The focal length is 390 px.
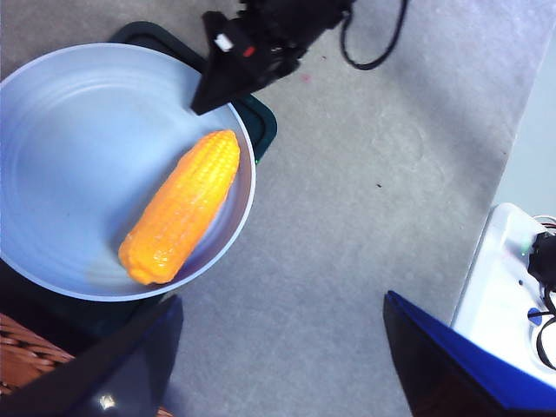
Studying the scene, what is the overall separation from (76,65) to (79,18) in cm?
6.5

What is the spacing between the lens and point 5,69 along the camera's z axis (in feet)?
1.058

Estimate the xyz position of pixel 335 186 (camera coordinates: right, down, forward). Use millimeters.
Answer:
(51, -23, 391)

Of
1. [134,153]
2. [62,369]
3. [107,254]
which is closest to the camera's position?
[62,369]

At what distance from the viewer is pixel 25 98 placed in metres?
0.304

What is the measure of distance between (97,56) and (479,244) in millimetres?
418

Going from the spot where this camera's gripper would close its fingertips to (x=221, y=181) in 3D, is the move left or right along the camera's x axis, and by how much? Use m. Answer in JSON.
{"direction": "left", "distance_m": 0.051}

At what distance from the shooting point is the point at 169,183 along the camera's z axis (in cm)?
30.3

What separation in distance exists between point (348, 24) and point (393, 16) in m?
0.067

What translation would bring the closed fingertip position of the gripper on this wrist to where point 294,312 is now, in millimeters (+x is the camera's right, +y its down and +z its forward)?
(7, 60, 218)

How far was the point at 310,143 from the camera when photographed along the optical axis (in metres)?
0.395

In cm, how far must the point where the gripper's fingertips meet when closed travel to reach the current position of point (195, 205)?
18.7

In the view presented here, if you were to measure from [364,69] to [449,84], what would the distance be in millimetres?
117

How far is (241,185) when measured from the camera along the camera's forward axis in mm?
333

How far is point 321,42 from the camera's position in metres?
0.433

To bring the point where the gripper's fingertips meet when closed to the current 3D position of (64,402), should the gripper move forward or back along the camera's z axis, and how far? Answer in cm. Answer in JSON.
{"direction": "back", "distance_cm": 5.4}

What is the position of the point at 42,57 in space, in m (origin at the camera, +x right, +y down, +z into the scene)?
(-0.185, -0.115, 0.302)

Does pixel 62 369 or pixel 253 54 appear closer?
pixel 62 369

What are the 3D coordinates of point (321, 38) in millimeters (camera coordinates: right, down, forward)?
(41, -187, 435)

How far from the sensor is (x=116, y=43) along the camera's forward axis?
328 mm

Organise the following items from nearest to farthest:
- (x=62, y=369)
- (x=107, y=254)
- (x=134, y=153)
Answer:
1. (x=62, y=369)
2. (x=107, y=254)
3. (x=134, y=153)

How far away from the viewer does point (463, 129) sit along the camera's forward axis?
0.469 meters

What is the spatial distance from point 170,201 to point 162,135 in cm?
8.1

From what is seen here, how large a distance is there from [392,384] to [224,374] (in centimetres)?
15.2

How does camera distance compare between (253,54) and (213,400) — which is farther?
(213,400)

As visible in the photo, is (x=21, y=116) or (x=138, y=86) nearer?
(x=21, y=116)

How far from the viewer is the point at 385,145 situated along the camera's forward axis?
1.394ft
